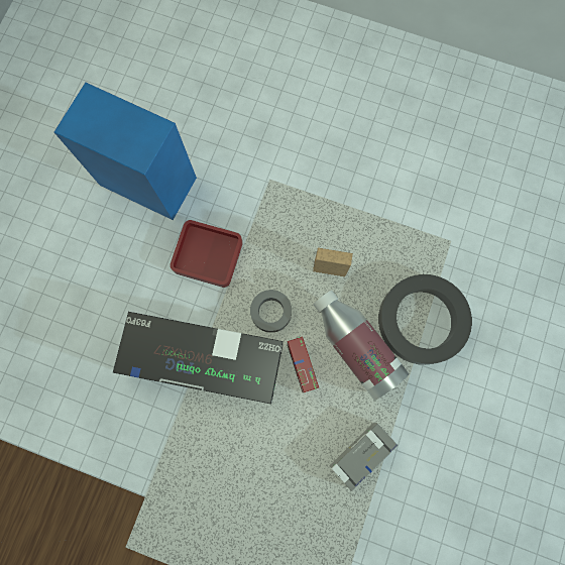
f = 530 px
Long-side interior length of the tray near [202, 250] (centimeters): 7.1
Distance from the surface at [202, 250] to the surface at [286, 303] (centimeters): 13.4
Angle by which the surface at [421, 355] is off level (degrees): 0
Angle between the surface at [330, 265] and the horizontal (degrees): 89
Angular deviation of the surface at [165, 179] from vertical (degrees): 0
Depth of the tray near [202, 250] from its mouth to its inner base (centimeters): 1.4
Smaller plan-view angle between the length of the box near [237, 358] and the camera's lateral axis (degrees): 11
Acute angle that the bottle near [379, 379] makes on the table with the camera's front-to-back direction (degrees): 37
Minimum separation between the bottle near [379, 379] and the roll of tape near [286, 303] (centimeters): 2.8
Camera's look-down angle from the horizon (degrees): 78
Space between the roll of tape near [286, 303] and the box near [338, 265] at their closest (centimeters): 5.1
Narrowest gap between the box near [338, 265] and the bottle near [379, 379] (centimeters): 2.6
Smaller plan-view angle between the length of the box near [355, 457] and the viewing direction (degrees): 48
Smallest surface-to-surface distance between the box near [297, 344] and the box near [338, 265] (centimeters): 9.2
